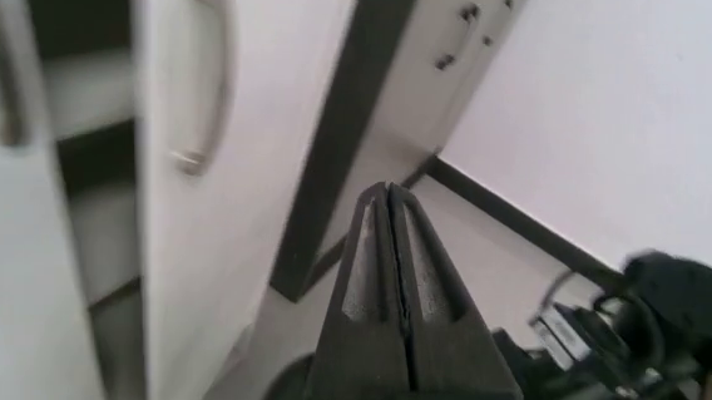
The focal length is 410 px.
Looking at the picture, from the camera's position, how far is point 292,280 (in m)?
0.92

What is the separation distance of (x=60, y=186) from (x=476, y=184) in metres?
1.22

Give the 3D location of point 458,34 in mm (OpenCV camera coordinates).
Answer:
(178, -289, 728)

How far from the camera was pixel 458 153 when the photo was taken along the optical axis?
1.30m

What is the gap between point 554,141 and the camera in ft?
3.78

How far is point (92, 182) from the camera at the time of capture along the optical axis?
25.3cm

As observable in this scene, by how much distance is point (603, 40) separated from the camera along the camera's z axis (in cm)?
99.2

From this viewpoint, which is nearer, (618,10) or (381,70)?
(381,70)

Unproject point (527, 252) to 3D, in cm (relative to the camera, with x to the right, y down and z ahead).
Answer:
(53.7, 16.7, 129.0)

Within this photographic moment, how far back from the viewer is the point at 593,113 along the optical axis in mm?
1072

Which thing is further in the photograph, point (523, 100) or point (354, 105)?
point (523, 100)

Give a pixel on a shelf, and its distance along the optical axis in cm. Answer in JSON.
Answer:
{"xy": [87, 95], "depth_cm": 22.5}

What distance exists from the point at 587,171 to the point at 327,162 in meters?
0.83

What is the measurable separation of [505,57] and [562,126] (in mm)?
242

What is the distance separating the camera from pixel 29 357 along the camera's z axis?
269mm

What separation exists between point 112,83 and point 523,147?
3.788 feet

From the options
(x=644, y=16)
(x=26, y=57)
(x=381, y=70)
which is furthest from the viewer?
(x=644, y=16)

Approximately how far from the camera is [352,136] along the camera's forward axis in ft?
2.07
